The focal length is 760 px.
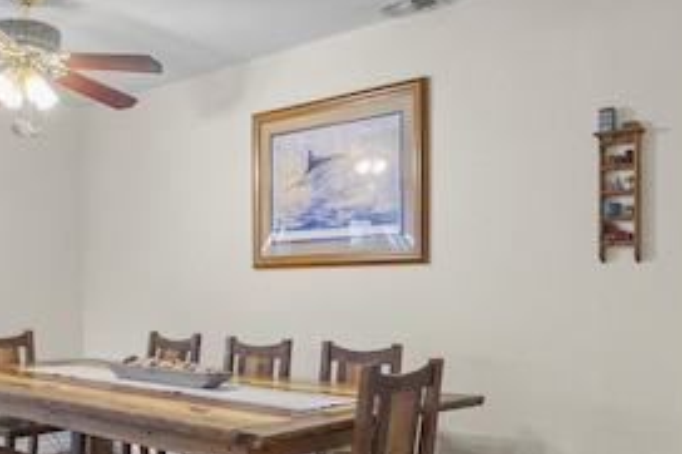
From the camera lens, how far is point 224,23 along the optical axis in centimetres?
387

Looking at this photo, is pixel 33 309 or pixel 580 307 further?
pixel 33 309

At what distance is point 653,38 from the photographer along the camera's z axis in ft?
10.3

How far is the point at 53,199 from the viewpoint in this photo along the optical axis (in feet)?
17.3

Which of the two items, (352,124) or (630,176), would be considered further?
(352,124)

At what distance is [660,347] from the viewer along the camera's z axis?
9.93ft

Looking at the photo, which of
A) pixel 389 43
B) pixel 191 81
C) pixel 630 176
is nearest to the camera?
pixel 630 176

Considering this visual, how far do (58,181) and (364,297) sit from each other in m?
2.66

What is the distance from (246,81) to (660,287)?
2.57 meters

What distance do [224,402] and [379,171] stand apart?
1668mm

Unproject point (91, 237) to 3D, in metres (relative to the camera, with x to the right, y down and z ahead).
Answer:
(-1.84, 0.08, 5.40)

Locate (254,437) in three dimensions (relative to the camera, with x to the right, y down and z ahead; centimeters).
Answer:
(-25, 60, 209)

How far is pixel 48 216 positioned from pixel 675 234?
4.02 m

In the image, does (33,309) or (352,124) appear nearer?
(352,124)

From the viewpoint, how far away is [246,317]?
441 centimetres

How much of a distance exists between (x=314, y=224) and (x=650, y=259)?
5.62 feet

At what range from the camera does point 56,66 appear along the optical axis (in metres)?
3.23

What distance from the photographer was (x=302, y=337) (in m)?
4.14

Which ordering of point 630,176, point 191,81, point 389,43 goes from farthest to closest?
point 191,81
point 389,43
point 630,176

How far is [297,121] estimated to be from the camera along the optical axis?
4232mm

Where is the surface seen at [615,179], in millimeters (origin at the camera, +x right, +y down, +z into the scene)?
(1087, -179, 3180)

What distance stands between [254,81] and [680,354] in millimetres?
2700

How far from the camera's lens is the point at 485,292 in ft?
11.5
